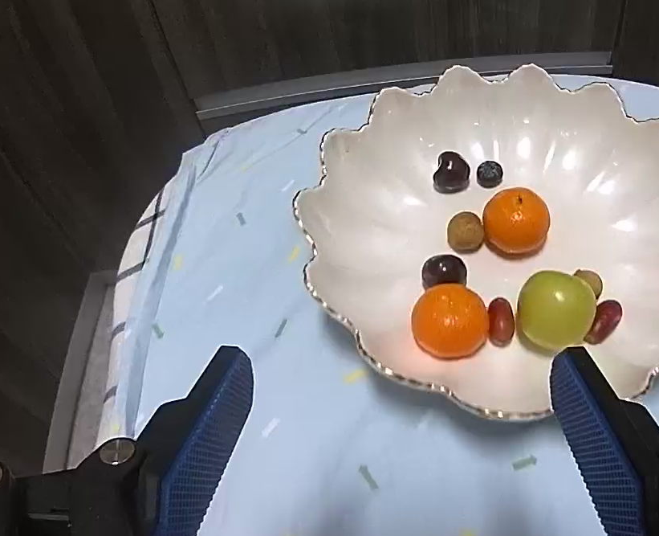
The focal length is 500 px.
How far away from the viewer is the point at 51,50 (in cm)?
56.1

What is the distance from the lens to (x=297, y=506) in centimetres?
26.5

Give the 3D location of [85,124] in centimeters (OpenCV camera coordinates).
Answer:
(-37.9, -20.7, 66.7)

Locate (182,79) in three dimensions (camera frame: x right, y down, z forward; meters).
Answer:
(-0.205, -0.246, 0.613)

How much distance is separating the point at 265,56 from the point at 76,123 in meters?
0.322

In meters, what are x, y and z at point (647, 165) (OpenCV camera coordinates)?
(0.238, -0.075, 0.310)

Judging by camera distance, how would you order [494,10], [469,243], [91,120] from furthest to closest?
1. [91,120]
2. [494,10]
3. [469,243]

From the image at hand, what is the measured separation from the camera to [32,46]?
21.75 inches

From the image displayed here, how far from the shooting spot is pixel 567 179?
357mm

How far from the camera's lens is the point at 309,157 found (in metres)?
0.439

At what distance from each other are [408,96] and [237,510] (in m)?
0.319

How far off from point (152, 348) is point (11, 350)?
1.817 ft

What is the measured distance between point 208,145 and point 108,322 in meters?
0.651

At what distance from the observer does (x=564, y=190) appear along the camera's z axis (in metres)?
0.356

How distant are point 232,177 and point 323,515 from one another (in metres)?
0.298

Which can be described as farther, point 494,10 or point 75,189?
point 75,189

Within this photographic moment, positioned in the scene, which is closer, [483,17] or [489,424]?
[489,424]

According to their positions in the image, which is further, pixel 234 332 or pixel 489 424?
pixel 234 332

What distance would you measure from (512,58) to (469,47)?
0.201 ft

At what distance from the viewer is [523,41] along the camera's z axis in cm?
54.9

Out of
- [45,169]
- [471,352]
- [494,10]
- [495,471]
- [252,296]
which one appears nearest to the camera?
[495,471]

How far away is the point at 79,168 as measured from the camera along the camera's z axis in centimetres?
74.1

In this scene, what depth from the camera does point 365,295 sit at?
1.032 feet
